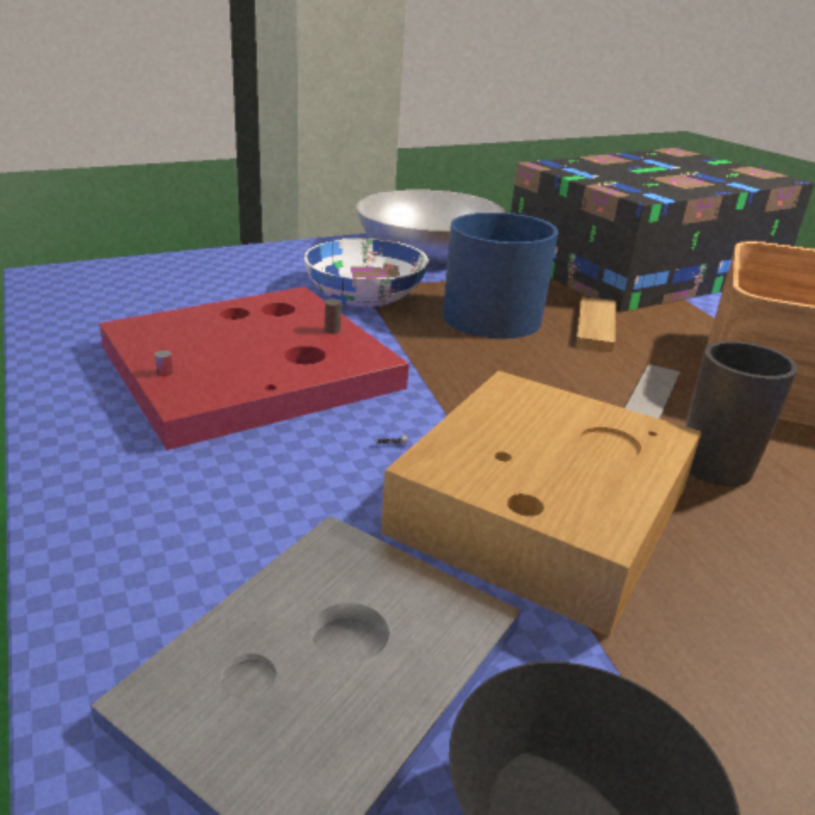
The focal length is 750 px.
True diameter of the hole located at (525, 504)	0.019 metres
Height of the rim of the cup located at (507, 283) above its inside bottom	0.085 metres
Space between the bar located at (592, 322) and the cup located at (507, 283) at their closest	0.033 metres
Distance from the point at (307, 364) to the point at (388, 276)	0.252 metres
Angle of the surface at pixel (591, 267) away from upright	0 deg
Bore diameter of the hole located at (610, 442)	0.035 metres
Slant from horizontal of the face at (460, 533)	90 deg
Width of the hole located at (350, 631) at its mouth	0.038 metres
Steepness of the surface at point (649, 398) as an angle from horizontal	0 deg
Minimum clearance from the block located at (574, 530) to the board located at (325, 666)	0.017 metres
